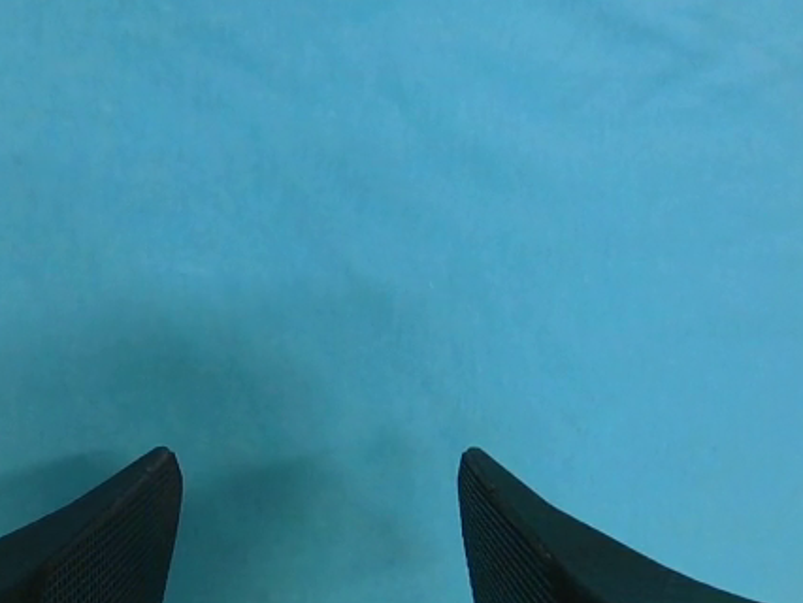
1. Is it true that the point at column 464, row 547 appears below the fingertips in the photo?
yes
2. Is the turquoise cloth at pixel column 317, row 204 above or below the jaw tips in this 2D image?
above
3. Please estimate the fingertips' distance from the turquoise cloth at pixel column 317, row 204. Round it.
7 cm
